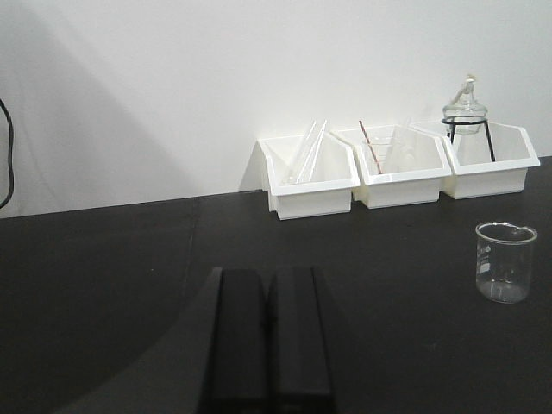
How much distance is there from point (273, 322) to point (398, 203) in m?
0.712

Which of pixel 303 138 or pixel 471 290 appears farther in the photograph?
pixel 303 138

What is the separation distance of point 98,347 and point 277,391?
43.1cm

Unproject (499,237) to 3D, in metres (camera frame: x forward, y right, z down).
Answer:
(0.473, 0.257, 0.054)

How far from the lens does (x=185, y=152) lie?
0.907 metres

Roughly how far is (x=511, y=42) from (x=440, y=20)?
17.3 centimetres

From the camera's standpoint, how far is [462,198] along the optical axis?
775 millimetres

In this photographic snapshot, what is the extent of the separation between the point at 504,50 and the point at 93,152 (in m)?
0.900

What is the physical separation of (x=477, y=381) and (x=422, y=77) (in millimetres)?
710

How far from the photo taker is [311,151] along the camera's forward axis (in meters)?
0.910

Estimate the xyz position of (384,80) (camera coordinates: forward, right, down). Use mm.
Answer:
(914, 252, -232)

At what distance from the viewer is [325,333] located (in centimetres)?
8.9

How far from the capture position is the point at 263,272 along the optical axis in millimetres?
572

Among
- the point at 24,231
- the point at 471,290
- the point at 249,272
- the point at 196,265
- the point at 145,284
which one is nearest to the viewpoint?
the point at 249,272

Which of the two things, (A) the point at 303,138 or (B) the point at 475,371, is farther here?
(A) the point at 303,138

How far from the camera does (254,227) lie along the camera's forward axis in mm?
732

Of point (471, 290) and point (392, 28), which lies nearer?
point (471, 290)

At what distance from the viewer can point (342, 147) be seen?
0.770 m

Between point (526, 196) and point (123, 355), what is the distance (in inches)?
27.74

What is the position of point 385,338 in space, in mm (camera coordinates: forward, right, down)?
(423, 117, 148)

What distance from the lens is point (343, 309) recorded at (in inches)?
18.77

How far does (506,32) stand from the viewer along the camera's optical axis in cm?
91.5

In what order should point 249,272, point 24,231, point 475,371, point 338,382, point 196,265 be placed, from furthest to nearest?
point 24,231 → point 196,265 → point 475,371 → point 249,272 → point 338,382
